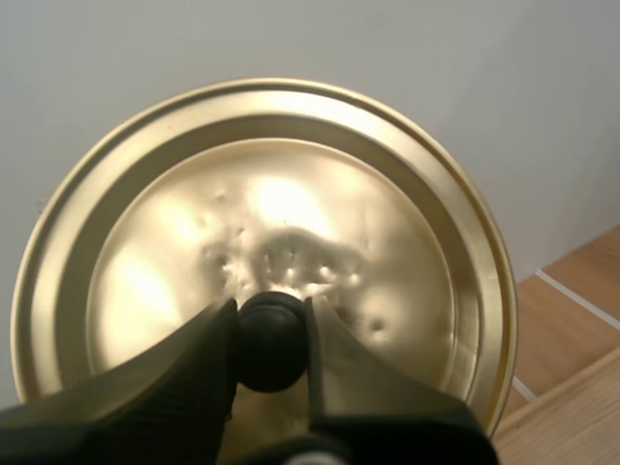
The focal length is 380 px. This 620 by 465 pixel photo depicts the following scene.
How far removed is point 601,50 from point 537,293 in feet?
1.092

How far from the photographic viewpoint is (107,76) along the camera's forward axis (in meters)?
0.236

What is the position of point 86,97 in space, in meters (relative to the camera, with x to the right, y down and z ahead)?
(-0.146, -0.085, 0.237)

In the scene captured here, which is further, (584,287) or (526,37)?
(584,287)

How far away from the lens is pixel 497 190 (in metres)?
0.451

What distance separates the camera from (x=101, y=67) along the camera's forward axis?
0.762 feet

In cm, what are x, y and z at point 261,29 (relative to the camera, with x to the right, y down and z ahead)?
(-3.9, -14.0, 25.9)

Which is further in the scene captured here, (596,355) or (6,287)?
(596,355)

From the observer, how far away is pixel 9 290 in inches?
10.83

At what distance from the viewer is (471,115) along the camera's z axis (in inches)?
14.92

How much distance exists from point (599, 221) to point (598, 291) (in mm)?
118

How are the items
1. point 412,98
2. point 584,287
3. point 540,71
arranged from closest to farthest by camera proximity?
point 412,98 < point 540,71 < point 584,287

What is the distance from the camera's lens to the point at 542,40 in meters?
0.373

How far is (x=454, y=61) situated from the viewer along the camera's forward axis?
0.340 meters

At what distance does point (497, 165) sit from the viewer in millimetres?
431

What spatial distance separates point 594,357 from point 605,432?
0.097 meters

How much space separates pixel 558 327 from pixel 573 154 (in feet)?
0.773

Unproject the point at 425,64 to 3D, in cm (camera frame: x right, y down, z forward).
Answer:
(9.5, -14.7, 32.9)

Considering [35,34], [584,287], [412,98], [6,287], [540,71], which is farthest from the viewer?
[584,287]

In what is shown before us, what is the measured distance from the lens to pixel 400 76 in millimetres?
324

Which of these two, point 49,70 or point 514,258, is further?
point 514,258

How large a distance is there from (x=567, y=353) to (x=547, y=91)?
330 millimetres

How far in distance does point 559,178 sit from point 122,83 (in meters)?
0.515
